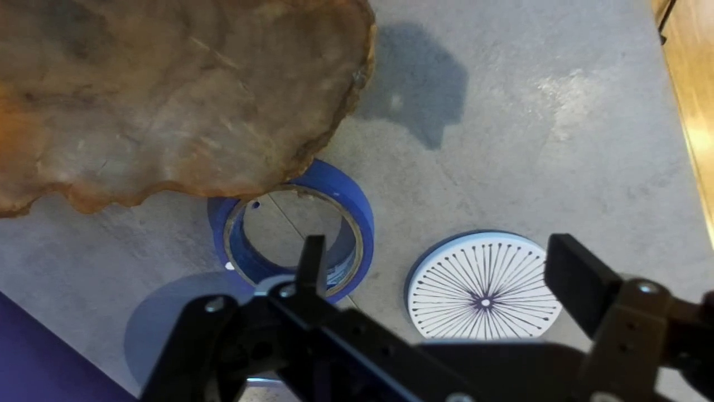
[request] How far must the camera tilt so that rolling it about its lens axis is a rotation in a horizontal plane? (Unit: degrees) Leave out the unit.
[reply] 28
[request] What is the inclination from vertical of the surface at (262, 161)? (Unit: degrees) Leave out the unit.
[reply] 54
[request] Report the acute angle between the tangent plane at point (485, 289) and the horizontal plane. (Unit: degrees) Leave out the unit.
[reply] 1
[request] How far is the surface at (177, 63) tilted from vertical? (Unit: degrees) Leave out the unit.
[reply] 82
